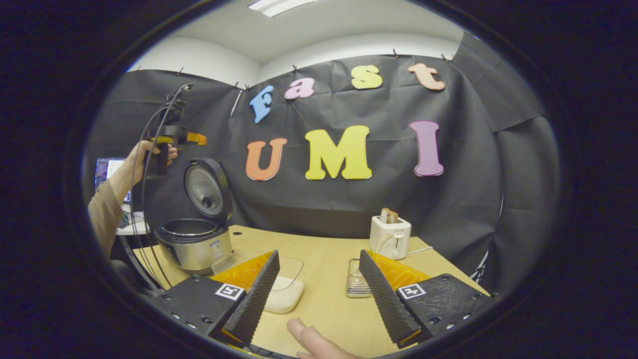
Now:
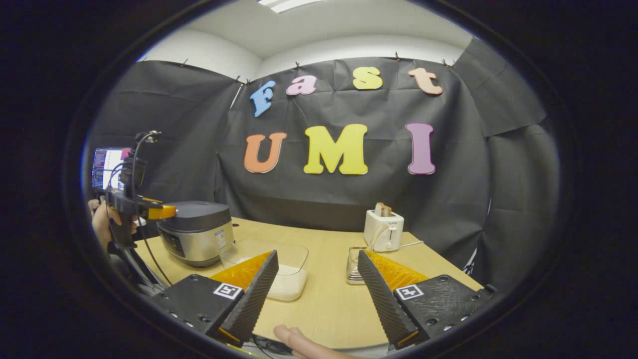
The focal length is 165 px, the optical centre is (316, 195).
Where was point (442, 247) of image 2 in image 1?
[453, 251]
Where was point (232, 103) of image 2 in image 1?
[232, 110]
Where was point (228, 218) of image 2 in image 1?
[226, 227]
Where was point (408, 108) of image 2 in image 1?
[411, 106]
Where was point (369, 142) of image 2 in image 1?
[371, 144]
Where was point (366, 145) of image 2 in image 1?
[369, 148]
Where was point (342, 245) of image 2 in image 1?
[345, 253]
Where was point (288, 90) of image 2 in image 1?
[286, 94]
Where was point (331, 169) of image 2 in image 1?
[333, 174]
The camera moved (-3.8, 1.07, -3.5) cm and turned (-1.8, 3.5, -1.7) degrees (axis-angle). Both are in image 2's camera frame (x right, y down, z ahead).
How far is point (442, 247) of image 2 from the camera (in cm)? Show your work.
Match in image 1: (453, 251)
Lens distortion: too large to triangulate
Depth ≈ 65.9 cm
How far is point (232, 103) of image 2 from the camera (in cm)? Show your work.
Match in image 1: (232, 110)
Lens distortion: too large to triangulate
Depth ≈ 105.3 cm
